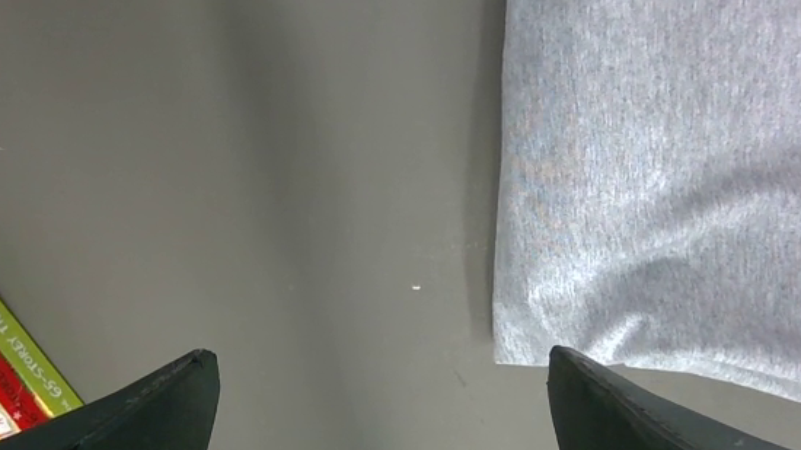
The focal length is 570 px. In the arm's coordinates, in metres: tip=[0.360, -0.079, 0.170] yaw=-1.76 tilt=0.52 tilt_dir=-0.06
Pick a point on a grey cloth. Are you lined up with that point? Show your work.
Grey cloth: pixel (667, 194)
Where the gripper would land: (404, 222)
Error right in the picture ≈ 0.118 m
Error up in the picture ≈ 0.020 m
Picture right, in the arm's axes = (cos(yaw), sin(yaw)) = (cos(-1.76), sin(-1.76)) = (-0.188, -0.982)
Picture up, in the arm's axes = (-sin(yaw), cos(yaw)) = (0.982, -0.188)
Move = error right × picture right + error up × picture up = 0.118 × (-0.188, -0.982) + 0.020 × (0.982, -0.188) = (-0.003, -0.120) m
New position = tip + move = (0.360, -0.079) + (-0.003, -0.120) = (0.357, -0.199) m
Length of the move = √((-0.003)² + (-0.120)²) = 0.120 m
Lined up (within 0.02 m)? 0.120 ≥ 0.02, so no
